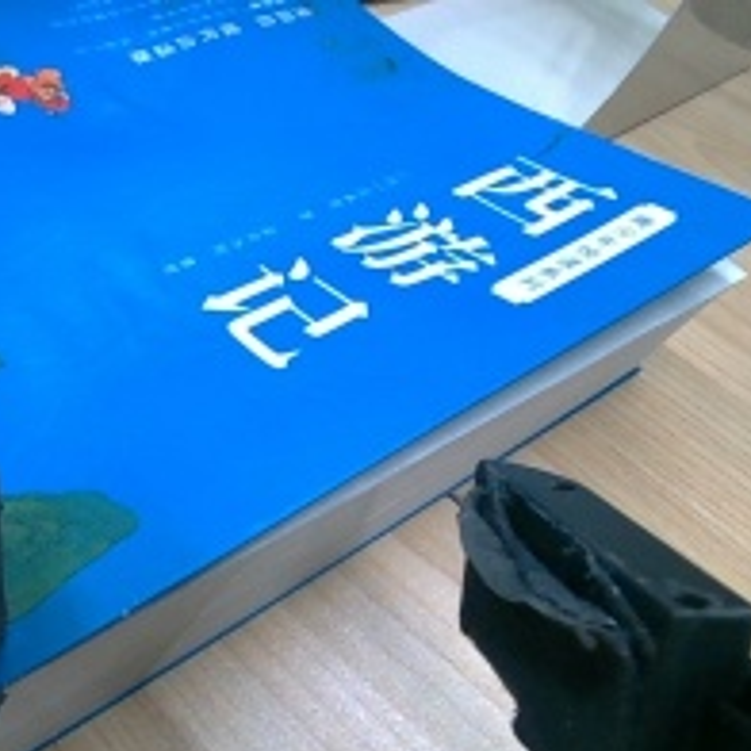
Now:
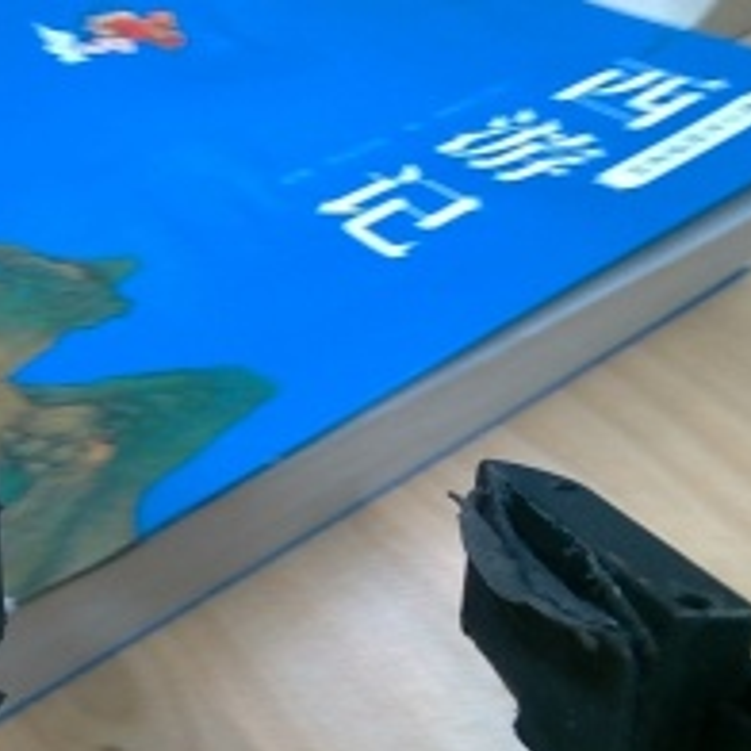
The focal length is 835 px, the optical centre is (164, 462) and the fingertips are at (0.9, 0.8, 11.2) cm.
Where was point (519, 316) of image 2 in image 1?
[414, 439]
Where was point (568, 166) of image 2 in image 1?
[462, 272]
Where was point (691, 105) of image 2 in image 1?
[584, 213]
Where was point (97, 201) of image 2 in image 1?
out of view
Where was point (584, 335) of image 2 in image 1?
[474, 448]
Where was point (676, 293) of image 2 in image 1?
[567, 402]
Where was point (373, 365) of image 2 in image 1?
[249, 495]
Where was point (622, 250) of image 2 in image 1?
[518, 372]
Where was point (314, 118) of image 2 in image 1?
[202, 200]
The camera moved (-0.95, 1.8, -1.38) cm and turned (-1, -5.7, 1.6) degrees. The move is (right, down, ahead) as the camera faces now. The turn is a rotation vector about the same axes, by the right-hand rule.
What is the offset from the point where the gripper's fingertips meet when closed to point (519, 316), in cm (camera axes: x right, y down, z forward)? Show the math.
Match in image 1: (414, 439)
Lens distortion: small
Without the rotation = (414, 439) rotated by (1, 5.7, -1.6) degrees = (507, 415)
Disparity in y = 415 - 316 = 99 px
Pixels from centre = 415 - 462 = -47 px
Depth = (focal length * move down - pixels from centre * move ahead) / disparity = (835 * 1.8 - (-47) * (-1.38)) / 99 = (1503 - 64.86) / 99 = 1438.14 / 99 = 14.5 cm
Right of the camera = (x - centre x) * depth / focal length = (519 - 164) * 14.5 / 835 = 6.2 cm
Down from the camera = (y - centre y) * depth / focal length = (316 - 462) * 14.5 / 835 = -2.5 cm
From the fingertips = (right, down, depth) - fingertips = (6.2, -2.5, 14.5) - (0.9, 0.8, 11.2) = (5.3, -3.3, 3.3) cm
Is that point where the fingertips would close? no
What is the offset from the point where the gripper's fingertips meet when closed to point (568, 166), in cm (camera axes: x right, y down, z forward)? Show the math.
Match in image 1: (462, 272)
Lens distortion: small
Without the rotation = (462, 272) rotated by (1, 5.7, -1.6) degrees = (555, 238)
Disparity in y = 238 - 166 = 72 px
Pixels from centre = 238 - 462 = -224 px
Depth = (focal length * move down - pixels from centre * move ahead) / disparity = (835 * 1.8 - (-224) * (-1.38)) / 72 = (1503 - 309.12) / 72 = 1193.88 / 72 = 16.6 cm
Right of the camera = (x - centre x) * depth / focal length = (568 - 164) * 16.6 / 835 = 8.0 cm
Down from the camera = (y - centre y) * depth / focal length = (166 - 462) * 16.6 / 835 = -5.9 cm
From the fingertips = (right, down, depth) - fingertips = (8.0, -5.9, 16.6) - (0.9, 0.8, 11.2) = (7.1, -6.7, 5.4) cm
Is that point where the fingertips would close? no
